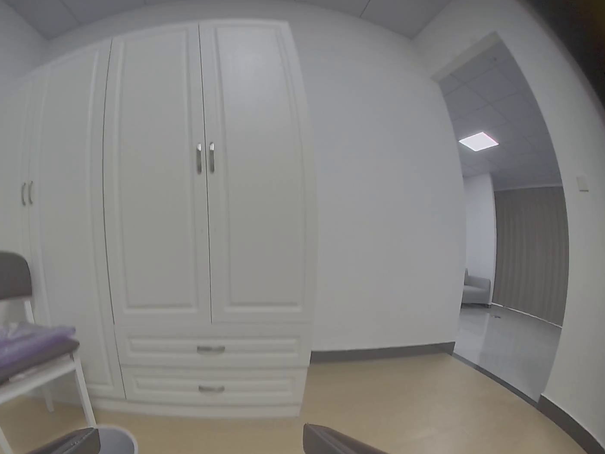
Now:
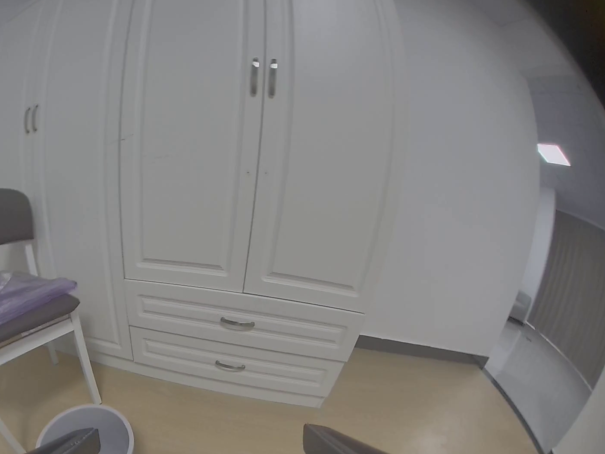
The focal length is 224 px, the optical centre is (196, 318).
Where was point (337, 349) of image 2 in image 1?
[298, 357]
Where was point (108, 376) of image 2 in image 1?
[103, 416]
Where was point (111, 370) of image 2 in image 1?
[106, 412]
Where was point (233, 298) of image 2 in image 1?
[204, 328]
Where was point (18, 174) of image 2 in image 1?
[16, 240]
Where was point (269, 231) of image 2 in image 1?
[224, 272]
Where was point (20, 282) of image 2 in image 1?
[27, 329]
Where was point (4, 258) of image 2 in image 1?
[0, 318]
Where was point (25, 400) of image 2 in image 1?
[25, 443]
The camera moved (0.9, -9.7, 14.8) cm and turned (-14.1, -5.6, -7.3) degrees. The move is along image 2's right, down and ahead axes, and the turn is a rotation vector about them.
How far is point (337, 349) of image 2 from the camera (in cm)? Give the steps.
Same point in image 1: (298, 357)
Lens distortion: too large to triangulate
Depth by eye ≈ 66.0 cm
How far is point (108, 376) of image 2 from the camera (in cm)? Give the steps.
Same point in image 1: (103, 416)
Lens distortion: too large to triangulate
Depth by eye ≈ 94.0 cm
